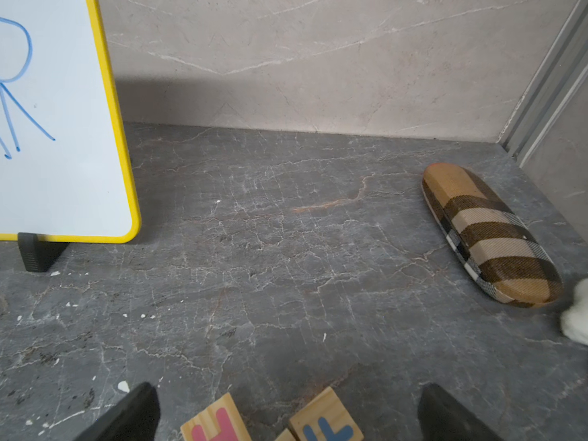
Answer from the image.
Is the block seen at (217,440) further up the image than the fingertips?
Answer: No.
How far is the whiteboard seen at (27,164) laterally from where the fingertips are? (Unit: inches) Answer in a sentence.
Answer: Laterally, the whiteboard seen at (27,164) lies away from the gripper tips by 8.0 inches to the left.
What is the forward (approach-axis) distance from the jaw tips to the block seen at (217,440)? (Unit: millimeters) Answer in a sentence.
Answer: Ignoring sideways offset, the block seen at (217,440) is ahead of the fingertips along the gripper's axis by 21 millimeters.
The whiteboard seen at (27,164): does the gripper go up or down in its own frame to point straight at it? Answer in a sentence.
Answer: In gripper coordinates, pointing straight at the whiteboard seen at (27,164) requires the gripper to move up.
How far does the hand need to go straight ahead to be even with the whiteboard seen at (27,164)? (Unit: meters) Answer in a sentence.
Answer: The forward distance from the fingertips along the tool axis to the whiteboard seen at (27,164) is 0.141 meters.
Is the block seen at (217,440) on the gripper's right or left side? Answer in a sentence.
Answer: For alignment with the block seen at (217,440), the direction of travel is left.
